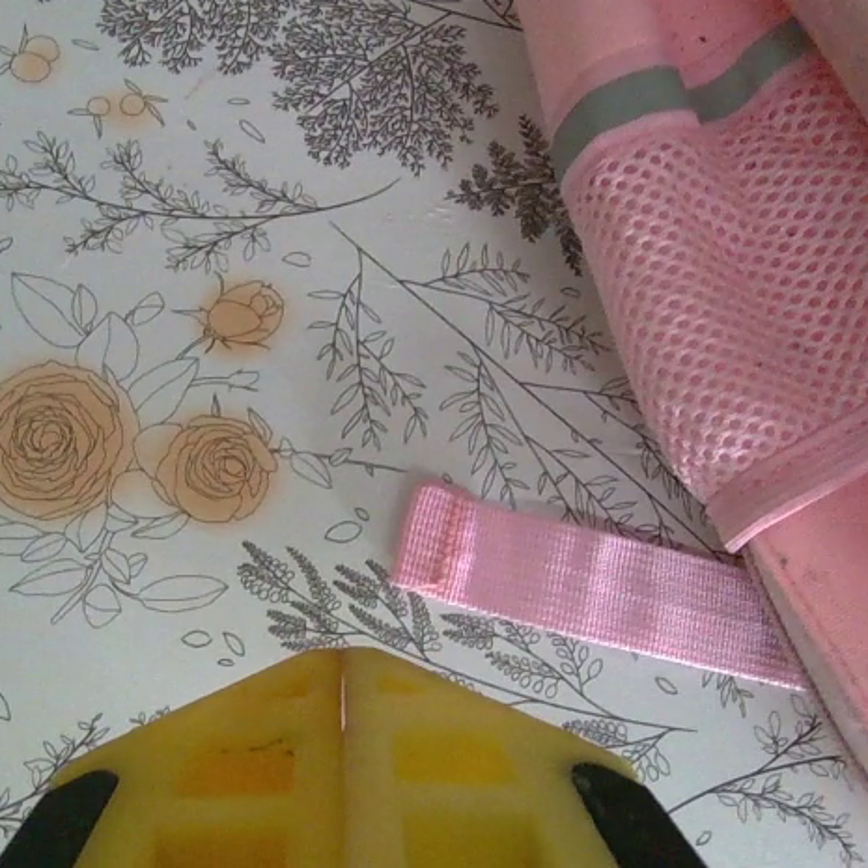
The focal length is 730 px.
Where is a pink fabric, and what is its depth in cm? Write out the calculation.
Position in the image: (559, 577)
Endpoints: (593, 640), (622, 538)
Apparent size = sqrt((622 - 593)^2 + (640 - 538)^2) = 106 px
Physical size: about 2.5 cm
Depth = focal length * physical size / apparent size = 730 * 2.5 / 106 = 17.2 cm
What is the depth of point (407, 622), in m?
0.171
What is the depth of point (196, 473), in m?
0.176
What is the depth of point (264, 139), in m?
0.194
